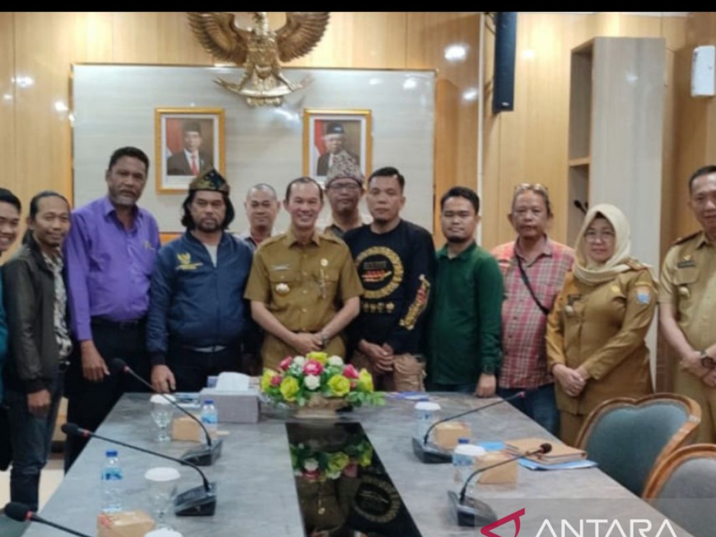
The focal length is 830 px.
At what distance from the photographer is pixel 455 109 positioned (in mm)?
5161

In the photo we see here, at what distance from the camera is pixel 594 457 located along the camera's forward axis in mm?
2545

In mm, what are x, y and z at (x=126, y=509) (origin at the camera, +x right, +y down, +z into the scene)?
(-496, 515, 1782)

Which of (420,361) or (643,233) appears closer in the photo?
(420,361)

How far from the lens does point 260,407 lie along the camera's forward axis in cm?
280

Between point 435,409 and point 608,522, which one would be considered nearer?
point 608,522

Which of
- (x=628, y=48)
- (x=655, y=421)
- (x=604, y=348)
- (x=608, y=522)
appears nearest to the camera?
(x=608, y=522)

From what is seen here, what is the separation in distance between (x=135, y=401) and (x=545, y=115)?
3.34 meters

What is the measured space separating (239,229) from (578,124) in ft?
6.98

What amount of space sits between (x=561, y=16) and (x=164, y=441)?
154 inches

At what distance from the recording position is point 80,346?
3322 millimetres

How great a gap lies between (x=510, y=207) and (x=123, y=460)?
3531 millimetres

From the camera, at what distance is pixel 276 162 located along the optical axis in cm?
508

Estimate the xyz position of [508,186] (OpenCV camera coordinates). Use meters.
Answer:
(0.94, -0.51, 5.22)

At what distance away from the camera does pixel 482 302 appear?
3.35 meters

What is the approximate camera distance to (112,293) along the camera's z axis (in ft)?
11.0

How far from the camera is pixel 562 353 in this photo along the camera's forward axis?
3331 millimetres

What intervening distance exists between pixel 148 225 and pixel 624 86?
107 inches

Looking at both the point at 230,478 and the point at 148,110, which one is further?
the point at 148,110

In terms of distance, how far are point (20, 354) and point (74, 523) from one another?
1481 millimetres

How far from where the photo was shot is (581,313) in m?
3.26

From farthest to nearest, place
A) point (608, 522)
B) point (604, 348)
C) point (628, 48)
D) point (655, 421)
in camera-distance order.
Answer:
point (628, 48) > point (604, 348) > point (655, 421) > point (608, 522)

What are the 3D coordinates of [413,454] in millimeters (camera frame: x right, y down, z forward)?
(151, 510, 2292)
